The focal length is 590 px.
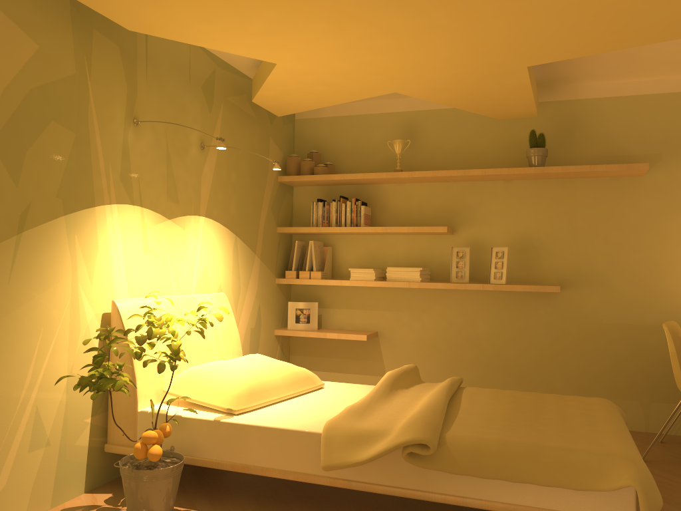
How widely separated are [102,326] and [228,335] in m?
0.92

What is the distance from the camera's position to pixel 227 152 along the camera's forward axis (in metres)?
3.90

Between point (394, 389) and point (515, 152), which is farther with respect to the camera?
point (515, 152)

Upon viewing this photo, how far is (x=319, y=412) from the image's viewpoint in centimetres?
278

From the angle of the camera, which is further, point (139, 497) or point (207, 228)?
point (207, 228)

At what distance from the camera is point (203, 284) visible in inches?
144

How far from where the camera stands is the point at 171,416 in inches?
106

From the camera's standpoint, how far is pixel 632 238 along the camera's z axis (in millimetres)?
4050

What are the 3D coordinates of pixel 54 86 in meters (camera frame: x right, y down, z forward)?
(-1.23, -0.73, 2.53)

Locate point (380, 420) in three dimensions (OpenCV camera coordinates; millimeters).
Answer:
(171, 700, 2508)

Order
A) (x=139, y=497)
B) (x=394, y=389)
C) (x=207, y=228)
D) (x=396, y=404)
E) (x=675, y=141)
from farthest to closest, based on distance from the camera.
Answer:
(x=675, y=141), (x=207, y=228), (x=394, y=389), (x=396, y=404), (x=139, y=497)

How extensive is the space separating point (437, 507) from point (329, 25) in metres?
2.22

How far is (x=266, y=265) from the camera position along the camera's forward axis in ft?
14.6

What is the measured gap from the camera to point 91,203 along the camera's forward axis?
9.00ft

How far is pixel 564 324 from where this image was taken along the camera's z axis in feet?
13.7

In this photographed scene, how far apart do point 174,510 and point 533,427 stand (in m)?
1.57

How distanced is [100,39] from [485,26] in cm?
179

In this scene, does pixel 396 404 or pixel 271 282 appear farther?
pixel 271 282

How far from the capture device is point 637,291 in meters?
4.03

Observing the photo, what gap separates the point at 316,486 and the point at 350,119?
2.92 metres

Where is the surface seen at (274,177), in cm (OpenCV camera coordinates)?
(-51, -61, 457)

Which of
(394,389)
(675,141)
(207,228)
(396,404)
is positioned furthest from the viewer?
(675,141)

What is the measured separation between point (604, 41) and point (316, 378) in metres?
2.24
